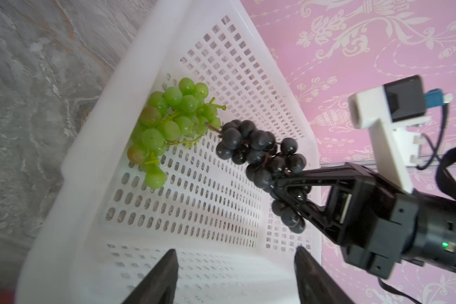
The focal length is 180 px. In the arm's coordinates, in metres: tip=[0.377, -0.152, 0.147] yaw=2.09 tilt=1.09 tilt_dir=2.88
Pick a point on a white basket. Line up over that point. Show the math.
White basket: pixel (113, 224)
Where the gripper would land: (127, 229)
Error right in the image: about -0.012 m
Error up in the image: about 0.006 m
Image right, in the arm's axes = (cos(yaw), sin(yaw)) = (cos(2.09), sin(2.09)) = (-0.496, 0.868)
Image up, in the arm's axes = (-sin(yaw), cos(yaw)) = (-0.868, -0.496)
Move = error right * image right + error up * image up = -0.012 * (-0.496, 0.868) + 0.006 * (-0.868, -0.496) = (0.001, -0.013) m
Target = tip + move = (0.377, -0.152) + (0.001, -0.013) = (0.378, -0.165) m
Length of the move = sqrt(0.001^2 + (-0.013)^2) = 0.013 m
Already lined up (within 0.02 m)? 0.013 < 0.02, so yes
